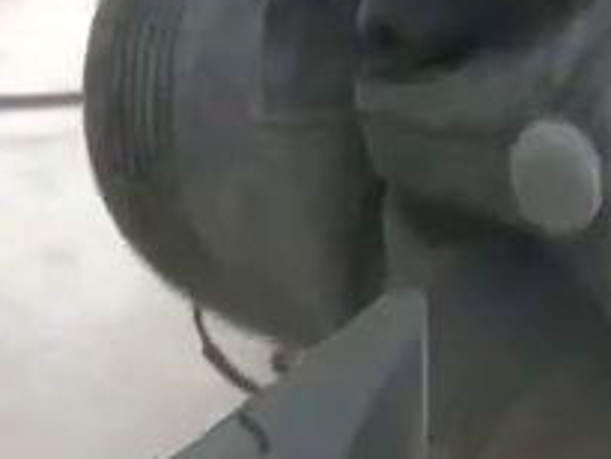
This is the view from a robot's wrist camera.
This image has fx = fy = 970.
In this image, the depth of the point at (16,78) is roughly 2.873 meters.
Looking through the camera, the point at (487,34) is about 0.172 meters away.
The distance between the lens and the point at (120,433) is 1.779 meters.
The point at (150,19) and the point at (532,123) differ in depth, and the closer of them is the point at (532,123).
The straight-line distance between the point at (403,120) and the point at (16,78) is 2.839 meters.
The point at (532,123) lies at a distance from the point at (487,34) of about 0.019 meters.
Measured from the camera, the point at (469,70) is 0.173 meters away.
